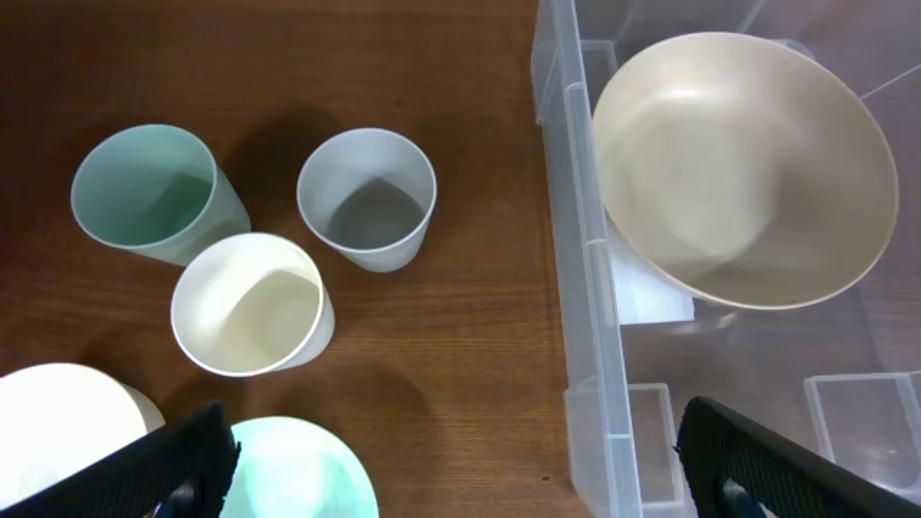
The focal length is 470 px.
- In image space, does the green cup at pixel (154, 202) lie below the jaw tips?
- no
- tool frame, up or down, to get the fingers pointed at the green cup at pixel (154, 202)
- down
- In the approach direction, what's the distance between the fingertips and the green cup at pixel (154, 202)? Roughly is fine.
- 223 mm
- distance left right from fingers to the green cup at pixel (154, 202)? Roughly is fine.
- left 205 mm
